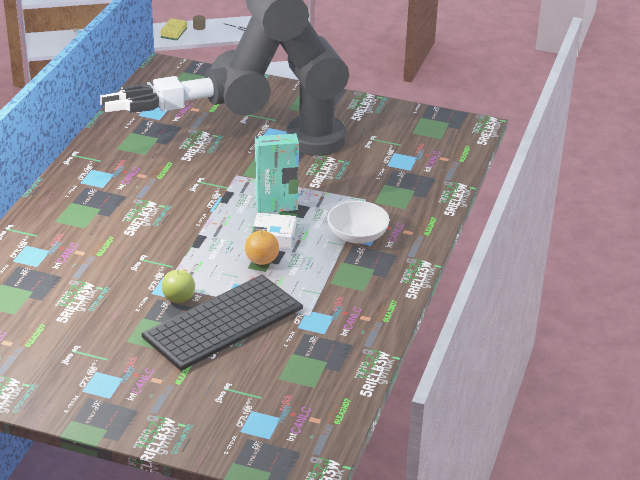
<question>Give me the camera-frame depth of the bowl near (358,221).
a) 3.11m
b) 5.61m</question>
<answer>a) 3.11m</answer>
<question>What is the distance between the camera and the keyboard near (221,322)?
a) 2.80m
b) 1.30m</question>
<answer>a) 2.80m</answer>
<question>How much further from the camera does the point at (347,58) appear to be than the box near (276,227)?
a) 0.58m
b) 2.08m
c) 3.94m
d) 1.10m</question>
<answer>b) 2.08m</answer>
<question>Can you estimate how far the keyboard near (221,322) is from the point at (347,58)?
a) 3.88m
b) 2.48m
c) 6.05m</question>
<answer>b) 2.48m</answer>
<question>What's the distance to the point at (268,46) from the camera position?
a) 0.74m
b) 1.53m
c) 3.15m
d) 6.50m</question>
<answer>c) 3.15m</answer>
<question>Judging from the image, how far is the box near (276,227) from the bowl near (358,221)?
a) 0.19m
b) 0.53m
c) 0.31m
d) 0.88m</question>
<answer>a) 0.19m</answer>
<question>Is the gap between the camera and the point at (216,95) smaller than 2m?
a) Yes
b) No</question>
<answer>b) No</answer>
